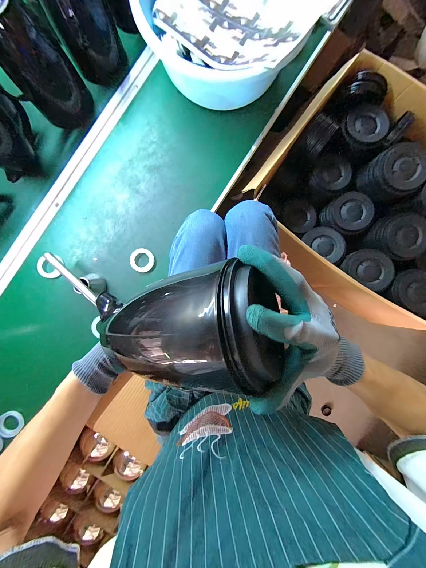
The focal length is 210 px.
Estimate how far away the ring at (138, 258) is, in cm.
51.2
